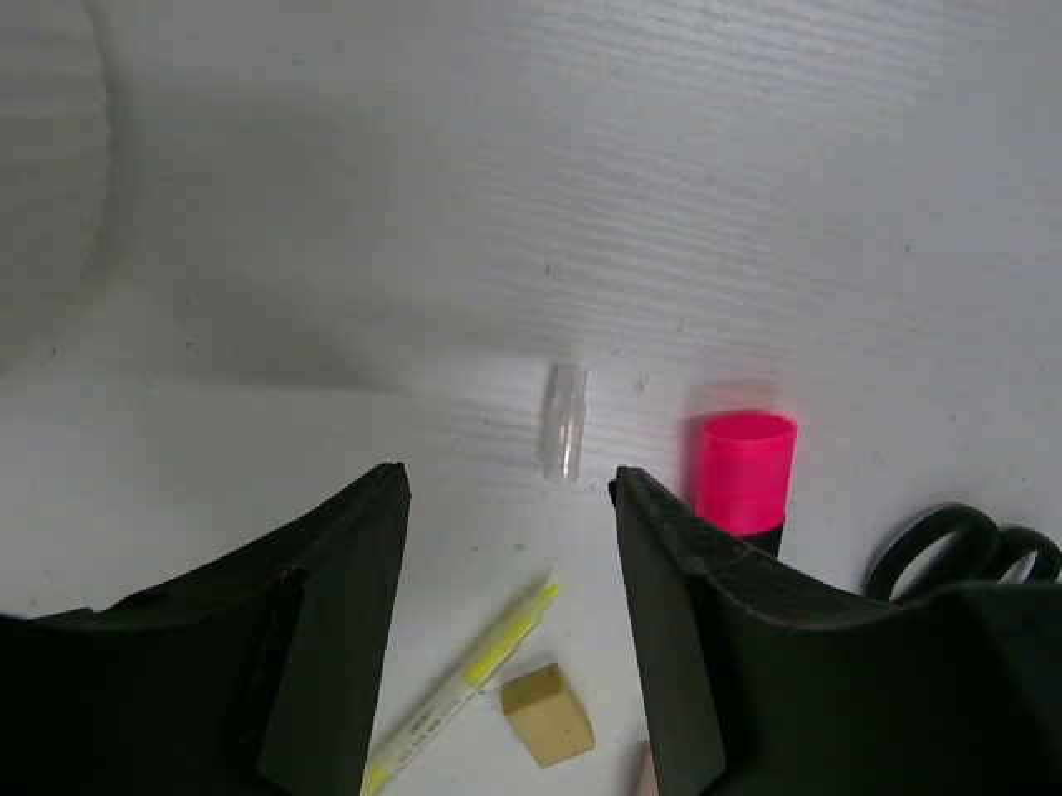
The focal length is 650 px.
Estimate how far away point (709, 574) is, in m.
0.083
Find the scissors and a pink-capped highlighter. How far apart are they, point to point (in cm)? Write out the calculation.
Scissors: pixel (983, 551), depth ~ 21.1 cm
Pink-capped highlighter: pixel (750, 443), depth ~ 17.3 cm
Difference in the image plane ~ 9.8 cm
Depth difference = 21.1 - 17.3 = 3.8 cm
Total distance = sqrt(difference in the image plane**2 + depth difference**2) = sqrt(9.8**2 + 3.8**2) = 10.5 cm
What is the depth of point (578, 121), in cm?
14.7
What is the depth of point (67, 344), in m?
0.155
